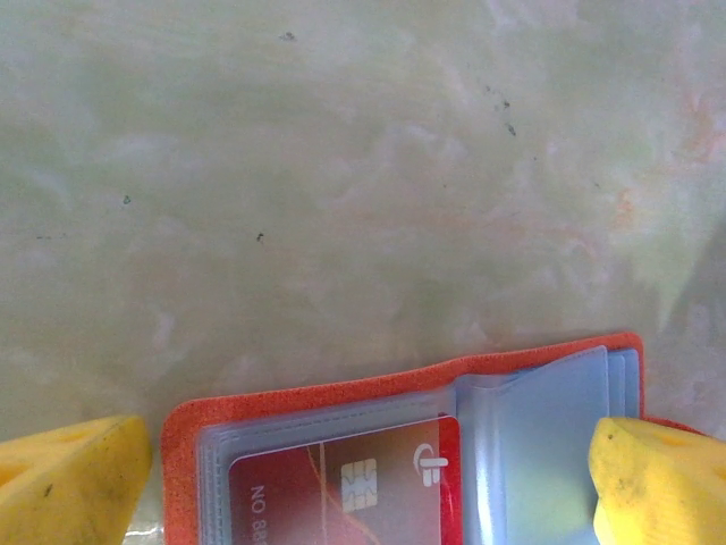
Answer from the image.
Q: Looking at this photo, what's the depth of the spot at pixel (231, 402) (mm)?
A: 100 mm
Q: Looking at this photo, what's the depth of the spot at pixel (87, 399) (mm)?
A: 91 mm
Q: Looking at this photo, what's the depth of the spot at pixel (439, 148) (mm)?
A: 120 mm
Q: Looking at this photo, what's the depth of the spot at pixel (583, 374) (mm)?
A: 130 mm
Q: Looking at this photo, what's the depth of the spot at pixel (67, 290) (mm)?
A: 89 mm
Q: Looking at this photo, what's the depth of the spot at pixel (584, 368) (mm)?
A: 131 mm
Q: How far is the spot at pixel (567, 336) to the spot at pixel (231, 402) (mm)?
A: 102 mm
